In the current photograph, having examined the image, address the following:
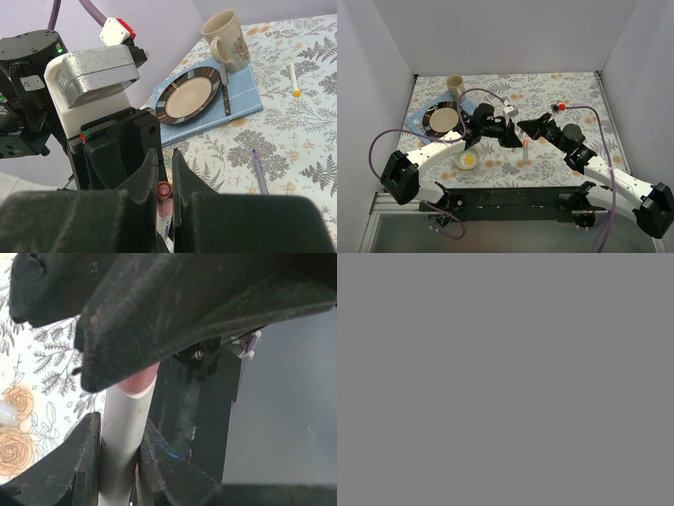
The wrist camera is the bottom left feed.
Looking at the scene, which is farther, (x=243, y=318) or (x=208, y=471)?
(x=208, y=471)

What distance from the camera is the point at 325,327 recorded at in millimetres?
692

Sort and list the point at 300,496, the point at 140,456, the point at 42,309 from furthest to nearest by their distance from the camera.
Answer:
the point at 140,456
the point at 42,309
the point at 300,496

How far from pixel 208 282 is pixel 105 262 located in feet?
0.072

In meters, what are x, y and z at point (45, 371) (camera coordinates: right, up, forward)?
(-0.112, 0.007, 0.328)

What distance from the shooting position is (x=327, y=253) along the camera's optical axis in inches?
3.79

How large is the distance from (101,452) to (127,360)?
5.6cm

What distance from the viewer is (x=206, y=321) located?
83 mm

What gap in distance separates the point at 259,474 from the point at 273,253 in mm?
434

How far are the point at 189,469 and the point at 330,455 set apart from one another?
582 millimetres

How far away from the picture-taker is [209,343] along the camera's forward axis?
1.542ft

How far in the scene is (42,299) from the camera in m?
0.061

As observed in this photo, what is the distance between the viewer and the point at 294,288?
0.100 metres

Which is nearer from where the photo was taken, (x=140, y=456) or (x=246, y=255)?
(x=246, y=255)

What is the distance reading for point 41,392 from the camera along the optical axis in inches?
12.63

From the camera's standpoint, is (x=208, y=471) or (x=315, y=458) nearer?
(x=208, y=471)

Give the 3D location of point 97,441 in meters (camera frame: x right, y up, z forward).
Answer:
(-0.022, -0.019, 0.111)

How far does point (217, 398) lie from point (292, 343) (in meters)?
0.209

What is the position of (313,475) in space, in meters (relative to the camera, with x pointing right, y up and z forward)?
(0.208, -0.139, 0.567)

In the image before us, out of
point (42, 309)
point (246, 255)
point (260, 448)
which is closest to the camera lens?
point (42, 309)

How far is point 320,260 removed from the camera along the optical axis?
9.8 centimetres

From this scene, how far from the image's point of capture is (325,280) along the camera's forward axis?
0.329ft

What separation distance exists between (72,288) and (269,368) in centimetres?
51.5
